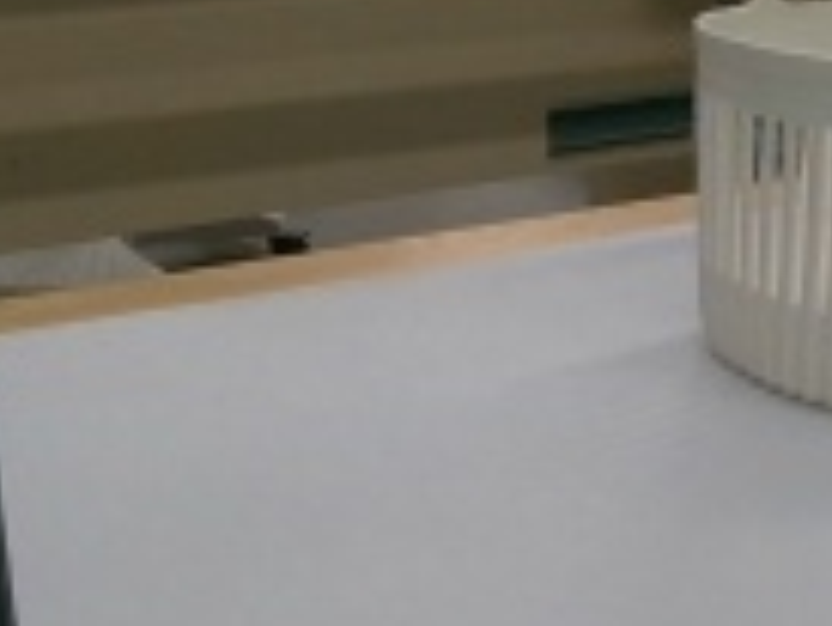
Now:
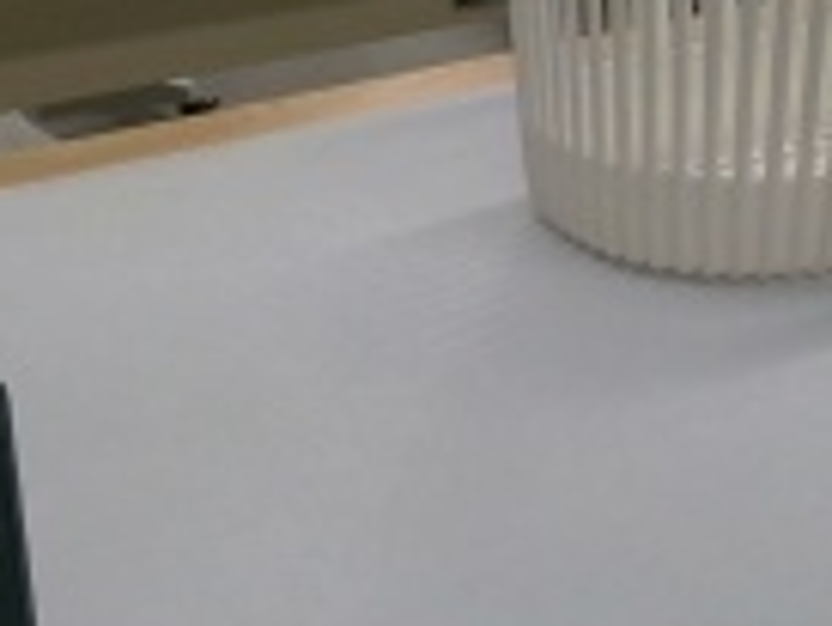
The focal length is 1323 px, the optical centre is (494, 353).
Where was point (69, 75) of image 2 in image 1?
[168, 206]
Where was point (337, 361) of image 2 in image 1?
[536, 476]
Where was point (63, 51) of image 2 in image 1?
[175, 182]
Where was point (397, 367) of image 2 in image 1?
[595, 484]
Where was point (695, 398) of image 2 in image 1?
out of view
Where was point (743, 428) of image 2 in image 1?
out of view
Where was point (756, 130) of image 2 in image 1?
out of view
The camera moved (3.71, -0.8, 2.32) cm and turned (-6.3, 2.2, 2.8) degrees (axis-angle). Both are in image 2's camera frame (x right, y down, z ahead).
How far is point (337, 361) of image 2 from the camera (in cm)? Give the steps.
Same point in image 1: (536, 476)
Lens distortion: small
Without the rotation = (536, 476) rotated by (6.3, -2.2, -2.8) degrees = (487, 329)
Shift in x = 487 - 337 = 150 px
Pixels from centre = 487 - 494 = -7 px
Depth = (focal length * move right - pixels from centre * move ahead) / shift = (1323 * 3.71 - (-7) * 2.32) / 150 = (4908.33 - (-16.24)) / 150 = 4924.57 / 150 = 32.8 cm
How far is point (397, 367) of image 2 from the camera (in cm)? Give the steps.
Same point in image 1: (595, 484)
Lens distortion: small
Without the rotation = (595, 484) rotated by (6.3, -2.2, -2.8) degrees = (546, 334)
Shift in x = 546 - 397 = 149 px
Pixels from centre = 546 - 494 = 52 px
Depth = (focal length * move right - pixels from centre * move ahead) / shift = (1323 * 3.71 - 52 * 2.32) / 149 = (4908.33 - 120.64) / 149 = 4787.69 / 149 = 32.1 cm
